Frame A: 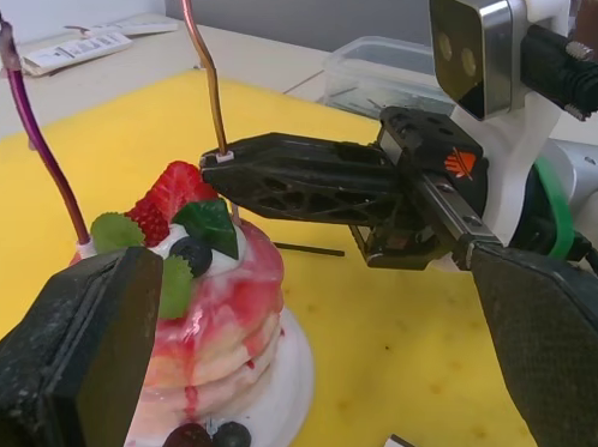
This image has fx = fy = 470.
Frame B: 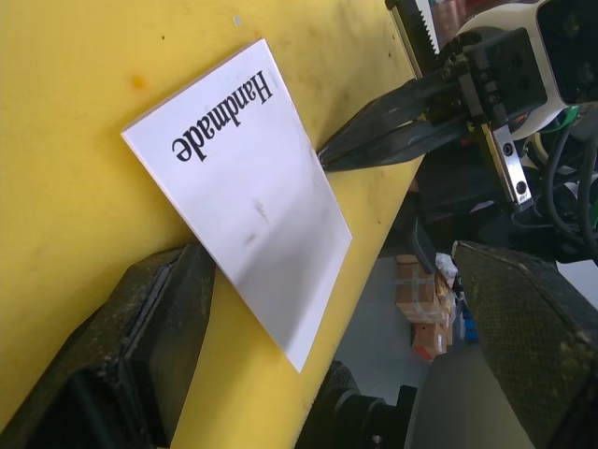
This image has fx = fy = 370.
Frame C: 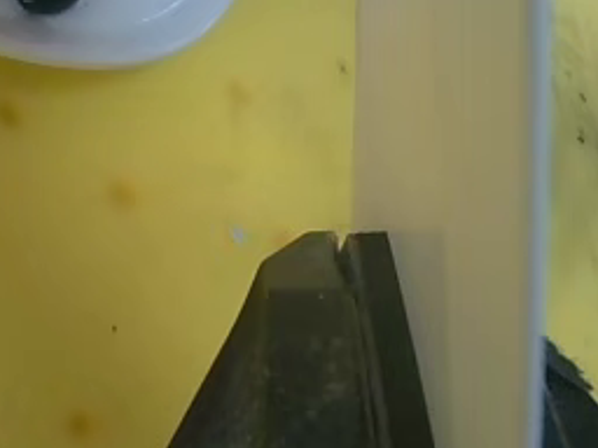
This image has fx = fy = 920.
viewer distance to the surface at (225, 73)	7.4 inches.
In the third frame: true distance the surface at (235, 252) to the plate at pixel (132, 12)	1.9 inches.
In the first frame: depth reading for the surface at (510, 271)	3.4 inches.
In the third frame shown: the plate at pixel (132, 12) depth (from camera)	5.8 inches.
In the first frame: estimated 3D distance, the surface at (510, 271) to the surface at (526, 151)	3.9 inches.
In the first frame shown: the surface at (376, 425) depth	8.1 inches.
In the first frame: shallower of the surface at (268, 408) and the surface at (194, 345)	The surface at (194, 345).
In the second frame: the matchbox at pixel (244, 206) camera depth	4.0 inches.
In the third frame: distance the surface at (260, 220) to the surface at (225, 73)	1.3 inches.
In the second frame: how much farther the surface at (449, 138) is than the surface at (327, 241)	1.2 inches.
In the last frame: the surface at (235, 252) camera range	6.6 inches.
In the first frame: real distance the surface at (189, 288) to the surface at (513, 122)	4.8 inches.
